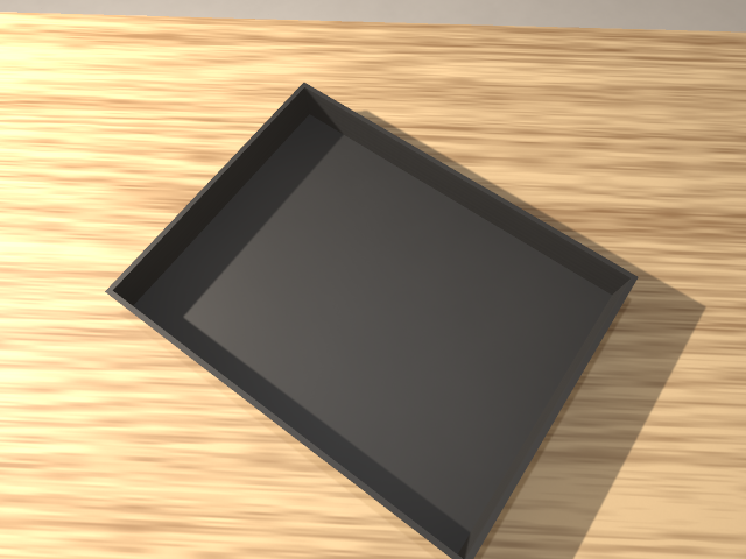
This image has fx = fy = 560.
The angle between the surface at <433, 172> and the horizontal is 90°.
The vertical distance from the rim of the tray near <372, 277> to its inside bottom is 0.9 inches.
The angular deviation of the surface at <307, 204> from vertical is 90°.
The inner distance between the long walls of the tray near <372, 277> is 6.0 inches.
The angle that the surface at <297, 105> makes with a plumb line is 1°.
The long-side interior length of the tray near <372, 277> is 8.0 inches.
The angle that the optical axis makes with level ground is 68°.
